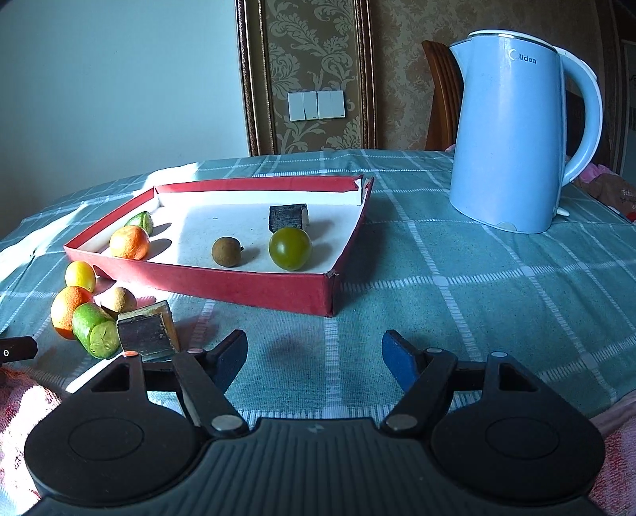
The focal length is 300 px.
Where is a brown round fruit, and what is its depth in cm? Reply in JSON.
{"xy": [226, 249], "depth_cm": 24.2}
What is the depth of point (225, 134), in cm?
82.6
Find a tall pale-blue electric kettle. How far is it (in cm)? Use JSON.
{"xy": [511, 171], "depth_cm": 25.9}
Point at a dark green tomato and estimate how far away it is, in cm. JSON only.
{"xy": [290, 244], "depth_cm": 22.6}
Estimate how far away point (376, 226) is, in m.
0.302
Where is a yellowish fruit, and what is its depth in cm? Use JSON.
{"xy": [80, 274], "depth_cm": 21.7}
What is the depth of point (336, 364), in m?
0.163
